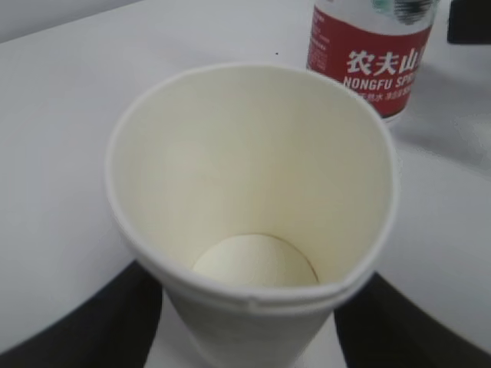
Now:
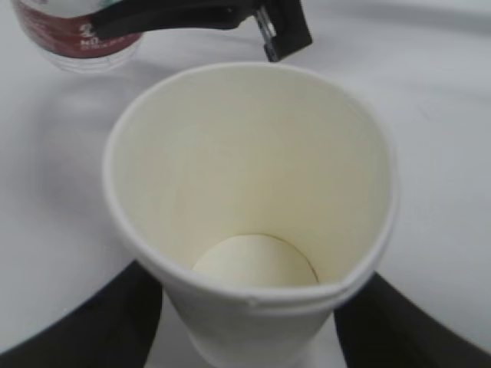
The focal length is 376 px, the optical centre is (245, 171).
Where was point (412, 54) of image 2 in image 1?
out of view
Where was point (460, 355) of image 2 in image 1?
on the gripper
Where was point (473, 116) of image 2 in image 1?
out of view
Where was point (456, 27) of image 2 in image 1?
out of view
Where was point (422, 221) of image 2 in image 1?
out of view
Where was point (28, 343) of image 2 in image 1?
on the gripper
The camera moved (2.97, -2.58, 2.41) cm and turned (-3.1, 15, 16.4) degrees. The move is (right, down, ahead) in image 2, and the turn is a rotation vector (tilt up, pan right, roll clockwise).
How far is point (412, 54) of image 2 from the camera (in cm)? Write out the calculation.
Same point in image 1: out of view, so can't triangulate
Depth by eye: about 30.4 cm
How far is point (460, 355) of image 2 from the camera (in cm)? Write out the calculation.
Same point in image 1: it moves with the camera, so can't triangulate
Depth by eye: about 7.0 cm
